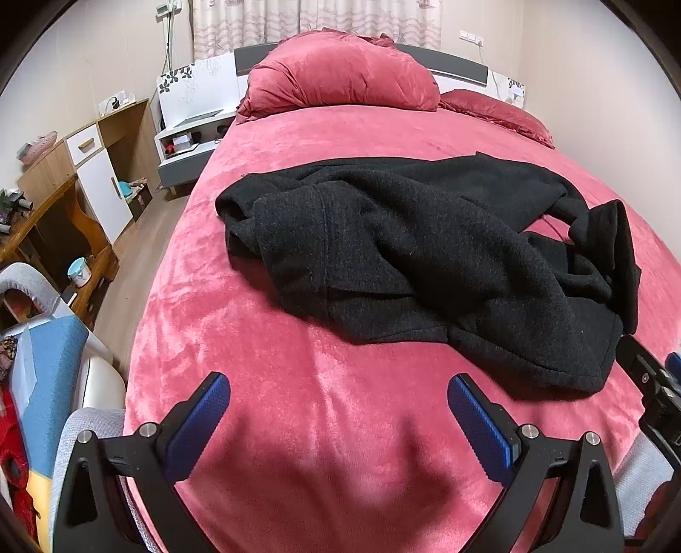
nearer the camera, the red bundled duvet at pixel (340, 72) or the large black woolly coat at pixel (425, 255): large black woolly coat
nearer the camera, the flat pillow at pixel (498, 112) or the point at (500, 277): point at (500, 277)
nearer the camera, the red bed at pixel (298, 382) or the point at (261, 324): red bed at pixel (298, 382)
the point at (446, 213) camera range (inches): 6
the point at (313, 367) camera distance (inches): 8
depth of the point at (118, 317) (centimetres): 78
